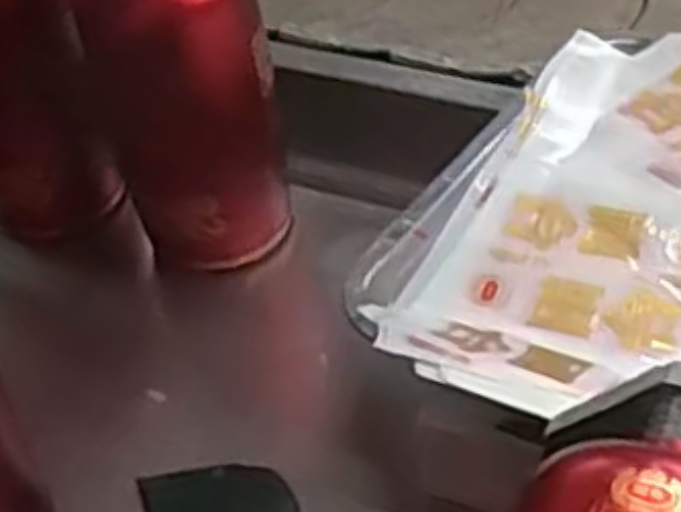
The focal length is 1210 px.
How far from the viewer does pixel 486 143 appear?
58.4cm

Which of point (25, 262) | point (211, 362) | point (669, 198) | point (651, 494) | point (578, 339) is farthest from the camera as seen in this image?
point (25, 262)

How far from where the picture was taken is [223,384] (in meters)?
0.622

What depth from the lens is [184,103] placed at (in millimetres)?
569

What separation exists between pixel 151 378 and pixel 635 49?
0.298m

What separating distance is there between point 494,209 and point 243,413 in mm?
172

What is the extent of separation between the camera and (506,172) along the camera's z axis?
569mm

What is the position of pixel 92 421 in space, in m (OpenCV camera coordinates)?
(-0.121, 0.080, 0.604)

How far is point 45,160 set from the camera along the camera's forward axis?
2.158 ft

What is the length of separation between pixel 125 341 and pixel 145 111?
11.9cm

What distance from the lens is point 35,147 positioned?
0.653m

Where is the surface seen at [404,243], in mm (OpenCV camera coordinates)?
(28, -5, 529)

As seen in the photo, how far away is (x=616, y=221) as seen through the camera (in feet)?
1.770

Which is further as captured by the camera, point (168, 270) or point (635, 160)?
point (168, 270)

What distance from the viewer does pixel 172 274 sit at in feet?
2.063

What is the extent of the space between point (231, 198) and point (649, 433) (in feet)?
0.954

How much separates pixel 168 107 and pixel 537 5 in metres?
0.264

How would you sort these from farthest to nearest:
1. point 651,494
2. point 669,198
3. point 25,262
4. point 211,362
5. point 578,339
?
point 25,262 > point 211,362 > point 669,198 > point 578,339 > point 651,494

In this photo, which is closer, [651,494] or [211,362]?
[651,494]

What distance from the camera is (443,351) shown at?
0.460m

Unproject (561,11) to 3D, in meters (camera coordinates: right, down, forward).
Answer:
(0.133, -0.147, 0.718)

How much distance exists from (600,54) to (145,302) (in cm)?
26.5
